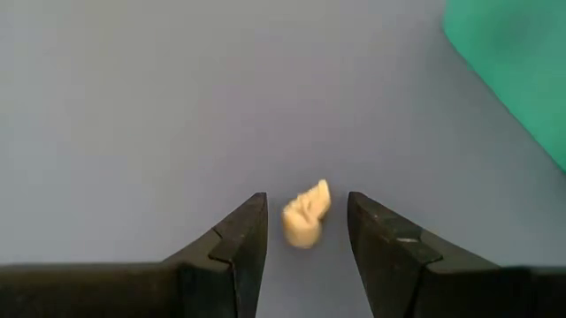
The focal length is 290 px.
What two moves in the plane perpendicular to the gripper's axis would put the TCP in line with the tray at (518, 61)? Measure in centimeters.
right 7.2cm / up 5.2cm

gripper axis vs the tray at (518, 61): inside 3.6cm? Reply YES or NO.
NO

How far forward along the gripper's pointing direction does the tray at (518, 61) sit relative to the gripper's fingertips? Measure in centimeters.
0.9cm

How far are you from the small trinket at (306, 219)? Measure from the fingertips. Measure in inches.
0.2in

